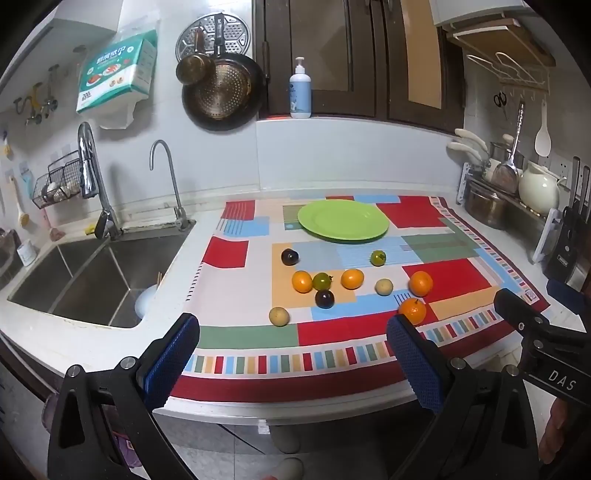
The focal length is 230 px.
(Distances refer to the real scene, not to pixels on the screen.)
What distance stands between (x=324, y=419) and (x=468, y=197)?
31.12 inches

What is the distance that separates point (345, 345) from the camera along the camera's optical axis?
0.261m

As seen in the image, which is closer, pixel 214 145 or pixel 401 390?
pixel 401 390

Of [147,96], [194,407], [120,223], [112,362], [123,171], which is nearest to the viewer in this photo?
[194,407]

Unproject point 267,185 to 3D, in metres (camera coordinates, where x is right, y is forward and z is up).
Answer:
(-0.073, 0.636, 0.190)

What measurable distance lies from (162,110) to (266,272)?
1.795ft

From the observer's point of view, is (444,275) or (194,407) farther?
(444,275)

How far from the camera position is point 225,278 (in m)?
0.376

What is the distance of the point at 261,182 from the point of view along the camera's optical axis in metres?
0.632

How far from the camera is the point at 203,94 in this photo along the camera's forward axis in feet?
1.439

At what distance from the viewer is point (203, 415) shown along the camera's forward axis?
0.600 ft

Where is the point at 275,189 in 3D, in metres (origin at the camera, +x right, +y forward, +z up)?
(-0.049, 0.636, 0.175)

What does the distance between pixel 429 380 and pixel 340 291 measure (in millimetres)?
285

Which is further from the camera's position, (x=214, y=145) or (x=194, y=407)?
(x=214, y=145)

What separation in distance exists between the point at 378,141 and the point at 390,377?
609 millimetres

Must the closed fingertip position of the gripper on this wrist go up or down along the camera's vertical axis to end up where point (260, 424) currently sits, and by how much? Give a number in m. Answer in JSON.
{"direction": "down", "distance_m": 0.154}

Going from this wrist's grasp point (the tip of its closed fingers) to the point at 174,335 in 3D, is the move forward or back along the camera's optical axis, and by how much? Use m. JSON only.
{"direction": "back", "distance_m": 0.049}

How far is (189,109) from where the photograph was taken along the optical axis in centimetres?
46.3

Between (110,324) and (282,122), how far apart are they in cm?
77.6

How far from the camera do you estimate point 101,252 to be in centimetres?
51.6

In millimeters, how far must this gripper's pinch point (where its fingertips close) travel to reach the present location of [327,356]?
156

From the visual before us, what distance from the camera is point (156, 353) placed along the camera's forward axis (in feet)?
0.228

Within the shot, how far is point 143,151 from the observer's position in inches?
20.82

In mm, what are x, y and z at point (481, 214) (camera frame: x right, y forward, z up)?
(615, 544, 117)

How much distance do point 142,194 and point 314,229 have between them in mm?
567

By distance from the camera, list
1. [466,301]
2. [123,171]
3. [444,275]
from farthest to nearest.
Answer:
[123,171] → [444,275] → [466,301]

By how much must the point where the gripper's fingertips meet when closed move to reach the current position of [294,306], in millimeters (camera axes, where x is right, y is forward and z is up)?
(3, 190, -46)
